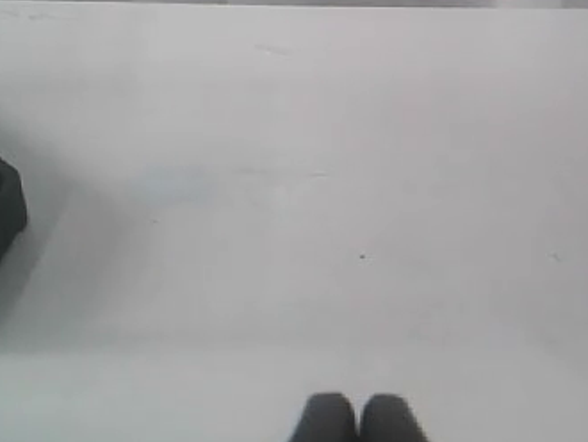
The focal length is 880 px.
How far is pixel (537, 102) from me, looking through this camera? I need it in cm. Answer in a sentence.
=> I'd estimate 60 centimeters.
By what amount is pixel (457, 152) deeper than pixel (576, 368)? I need it in cm. Answer in a sentence.
=> I'd say 16 centimeters.
If I'm looking through this camera, how far away is pixel (97, 400)? I need it in cm. Tell me briefly.
=> Approximately 34 centimeters.
Estimate depth: pixel (27, 350). I need it in cm. Tell me briefly.
=> Maybe 36 centimeters.
need distance pixel (457, 152) to pixel (481, 357)
I need it in cm. Tell me briefly.
=> Approximately 19 centimeters.
how far is pixel (179, 344) from pixel (537, 102) in real life
I need it in cm. Tell me briefly.
=> Around 34 centimeters.
Let me know the depth of pixel (179, 344). I need it in cm. Answer in a sentence.
=> The camera is 37 centimeters from pixel (179, 344).
